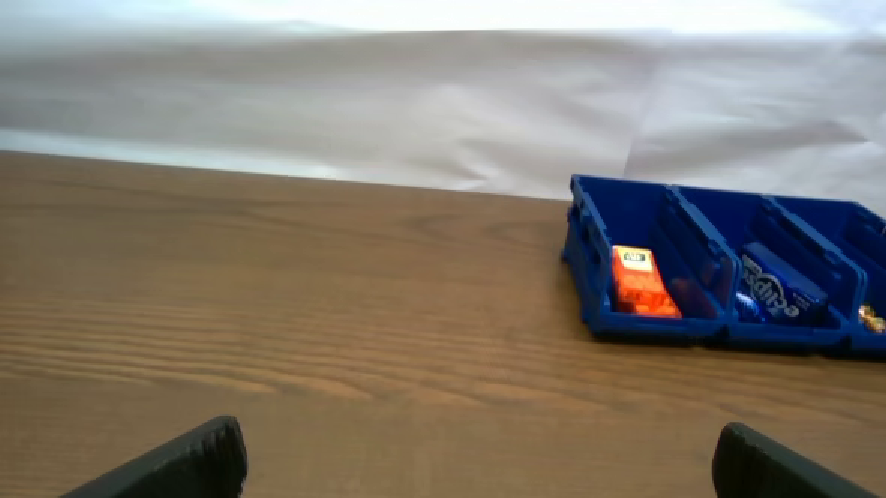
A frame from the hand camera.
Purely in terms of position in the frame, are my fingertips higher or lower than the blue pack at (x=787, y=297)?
lower
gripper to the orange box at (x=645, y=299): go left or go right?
right
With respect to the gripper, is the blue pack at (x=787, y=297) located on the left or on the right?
right
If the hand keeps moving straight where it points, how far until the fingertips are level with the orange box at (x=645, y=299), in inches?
10.9 in
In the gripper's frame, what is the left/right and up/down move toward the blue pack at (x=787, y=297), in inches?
9.6 in to the right and 4.8 in down
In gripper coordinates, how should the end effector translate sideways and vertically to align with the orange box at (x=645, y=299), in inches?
4.9 in to the right and 4.7 in down
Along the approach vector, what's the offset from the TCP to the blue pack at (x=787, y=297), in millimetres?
290 mm
